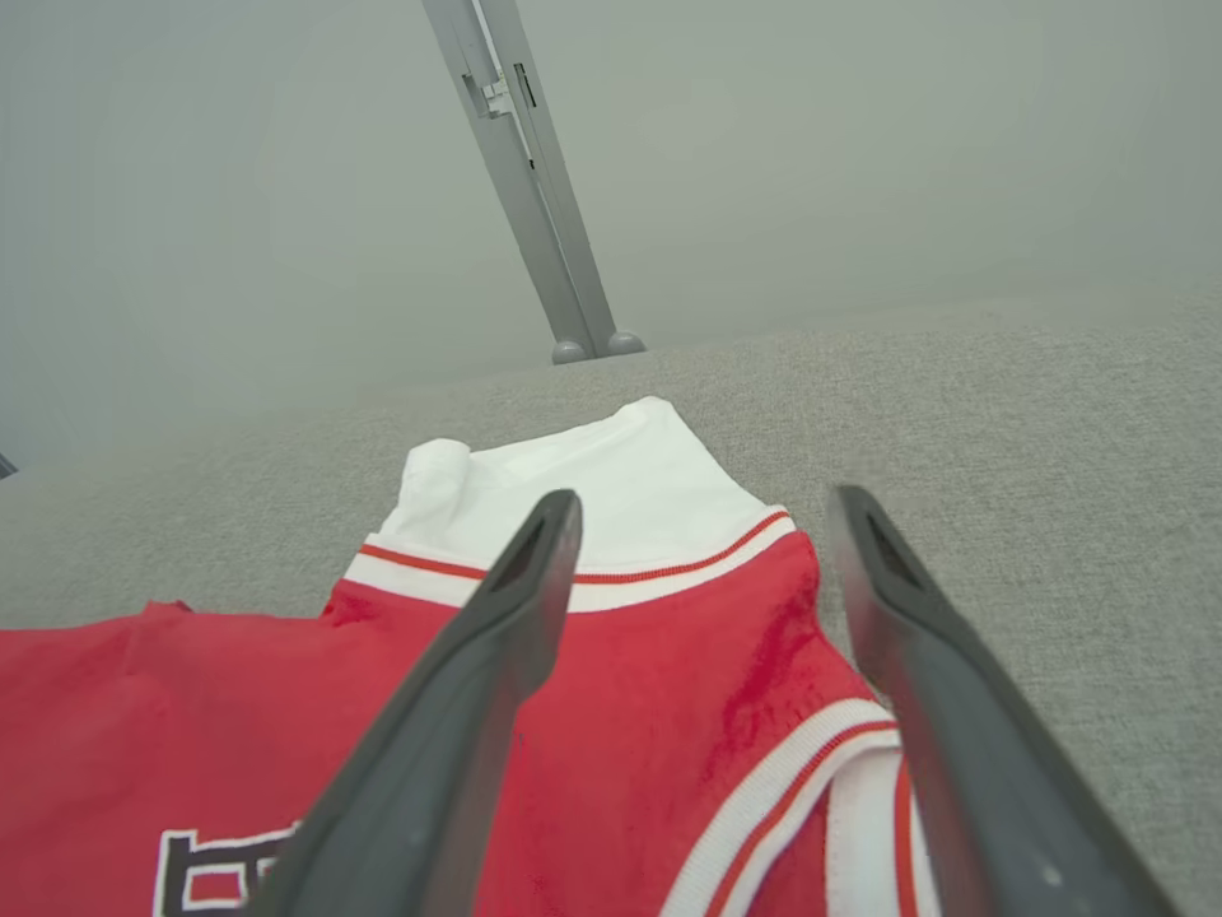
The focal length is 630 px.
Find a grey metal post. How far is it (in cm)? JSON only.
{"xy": [528, 190], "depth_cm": 60.2}
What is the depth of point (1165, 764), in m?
0.138
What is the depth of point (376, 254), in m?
0.661
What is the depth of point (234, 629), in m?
0.210
